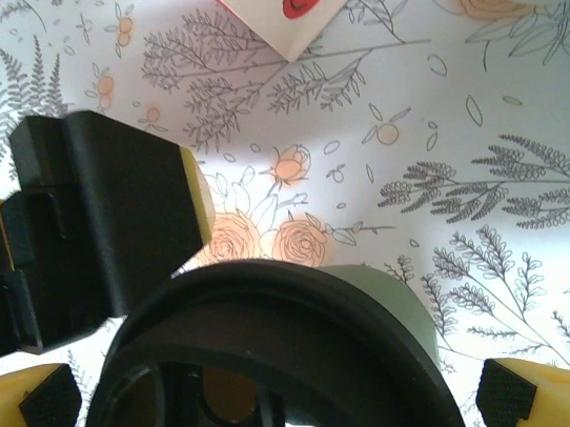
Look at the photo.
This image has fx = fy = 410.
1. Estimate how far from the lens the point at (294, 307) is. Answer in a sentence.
Looking through the camera, the point at (294, 307) is about 8.9 centimeters away.
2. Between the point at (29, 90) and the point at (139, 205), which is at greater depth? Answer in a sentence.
Out of the point at (29, 90) and the point at (139, 205), the one further from the camera is the point at (29, 90).
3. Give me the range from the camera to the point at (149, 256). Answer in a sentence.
Relative to the camera, the point at (149, 256) sits at a depth of 12.4 centimeters.
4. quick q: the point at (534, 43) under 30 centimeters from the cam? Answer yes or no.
yes
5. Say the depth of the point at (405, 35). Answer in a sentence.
The point at (405, 35) sits 17.9 centimeters from the camera.
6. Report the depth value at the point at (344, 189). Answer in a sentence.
From where the picture was taken, the point at (344, 189) is about 19.0 centimeters away.
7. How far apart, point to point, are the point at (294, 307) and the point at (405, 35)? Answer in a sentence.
The segment joining the point at (294, 307) and the point at (405, 35) has a length of 14.2 centimeters.
